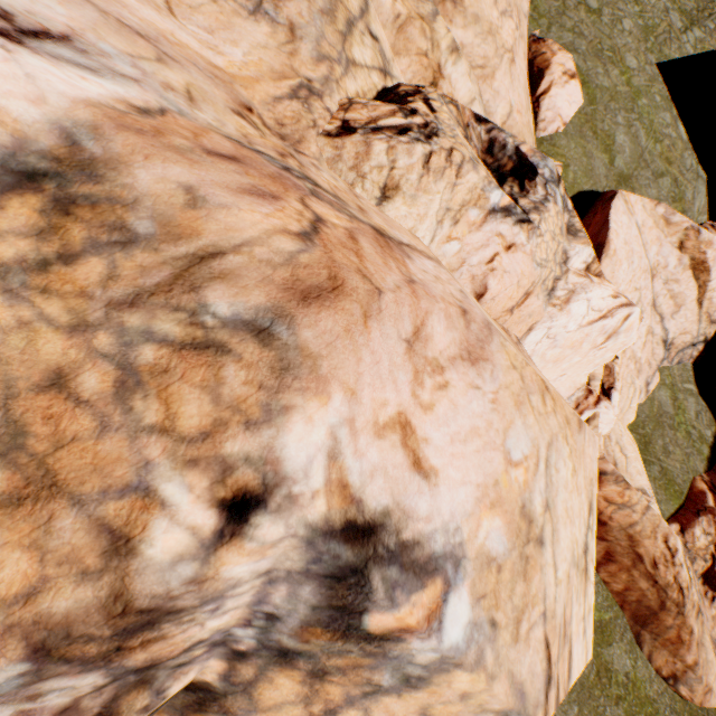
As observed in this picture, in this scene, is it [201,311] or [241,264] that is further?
[241,264]

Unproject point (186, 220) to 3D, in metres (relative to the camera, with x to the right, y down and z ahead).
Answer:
(-1.13, -0.90, 2.35)

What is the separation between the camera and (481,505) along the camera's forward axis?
299 centimetres

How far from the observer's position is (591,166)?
43.3 ft

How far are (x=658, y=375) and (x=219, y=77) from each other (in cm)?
1731

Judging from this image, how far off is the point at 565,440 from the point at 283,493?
390 cm

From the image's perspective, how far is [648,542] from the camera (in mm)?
10133

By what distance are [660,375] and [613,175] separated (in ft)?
26.4

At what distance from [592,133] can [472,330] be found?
14954mm

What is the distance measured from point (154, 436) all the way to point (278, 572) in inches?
41.5

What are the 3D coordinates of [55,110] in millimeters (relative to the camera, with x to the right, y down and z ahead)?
(-2084, -1706, 2465)

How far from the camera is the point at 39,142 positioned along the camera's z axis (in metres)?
2.36

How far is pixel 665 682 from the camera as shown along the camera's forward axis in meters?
9.90

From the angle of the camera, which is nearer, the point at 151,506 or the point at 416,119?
the point at 151,506

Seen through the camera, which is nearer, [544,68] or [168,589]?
[168,589]

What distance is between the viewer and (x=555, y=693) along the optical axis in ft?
10.1

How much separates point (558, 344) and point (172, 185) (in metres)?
8.33

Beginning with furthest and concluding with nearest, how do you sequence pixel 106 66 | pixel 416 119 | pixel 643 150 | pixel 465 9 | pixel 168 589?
pixel 643 150 → pixel 465 9 → pixel 416 119 → pixel 106 66 → pixel 168 589

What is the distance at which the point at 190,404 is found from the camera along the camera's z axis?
1.95m

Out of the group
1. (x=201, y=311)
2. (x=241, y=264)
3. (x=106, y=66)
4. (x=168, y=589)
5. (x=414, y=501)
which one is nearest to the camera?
(x=168, y=589)

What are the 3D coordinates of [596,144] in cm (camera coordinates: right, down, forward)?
(903, -806, 1353)

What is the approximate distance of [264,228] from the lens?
2.45 m

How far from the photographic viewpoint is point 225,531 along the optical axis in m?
1.86
